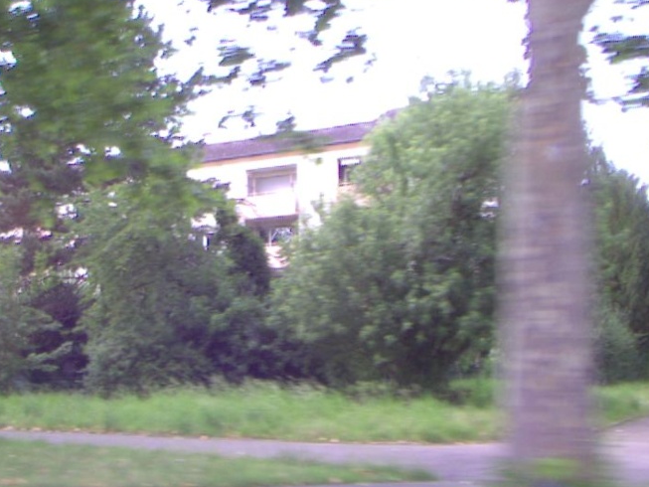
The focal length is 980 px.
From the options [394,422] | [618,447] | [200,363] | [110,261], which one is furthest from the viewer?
[110,261]

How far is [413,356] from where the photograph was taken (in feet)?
87.1

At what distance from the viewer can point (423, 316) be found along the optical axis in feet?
78.2

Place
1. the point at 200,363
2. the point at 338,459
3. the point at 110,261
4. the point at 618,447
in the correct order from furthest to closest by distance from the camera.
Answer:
the point at 110,261
the point at 200,363
the point at 338,459
the point at 618,447

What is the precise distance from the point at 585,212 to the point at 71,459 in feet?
31.5

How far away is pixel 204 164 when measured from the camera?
15.4 meters

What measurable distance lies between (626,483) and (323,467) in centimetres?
858

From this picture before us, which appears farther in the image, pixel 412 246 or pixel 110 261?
pixel 110 261

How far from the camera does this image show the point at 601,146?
6237 mm

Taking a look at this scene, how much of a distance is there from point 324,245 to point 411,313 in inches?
108

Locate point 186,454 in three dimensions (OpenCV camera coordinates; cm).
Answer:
(-211, 310, 1465)

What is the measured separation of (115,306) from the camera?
88.1 feet

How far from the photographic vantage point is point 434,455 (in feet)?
51.7

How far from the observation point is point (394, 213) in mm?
27792

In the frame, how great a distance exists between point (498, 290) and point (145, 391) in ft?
32.4

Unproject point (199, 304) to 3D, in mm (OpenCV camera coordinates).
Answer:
(-3570, 1638, 27604)

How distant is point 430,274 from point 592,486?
60.6ft

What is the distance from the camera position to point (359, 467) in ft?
43.4

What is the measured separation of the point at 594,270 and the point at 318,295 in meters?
18.6

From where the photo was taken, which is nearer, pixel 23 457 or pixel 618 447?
pixel 618 447

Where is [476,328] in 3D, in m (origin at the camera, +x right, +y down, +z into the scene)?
(3.52, 1.98, 23.87)

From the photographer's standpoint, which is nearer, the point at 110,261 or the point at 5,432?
the point at 5,432

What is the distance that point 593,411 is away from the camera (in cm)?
600
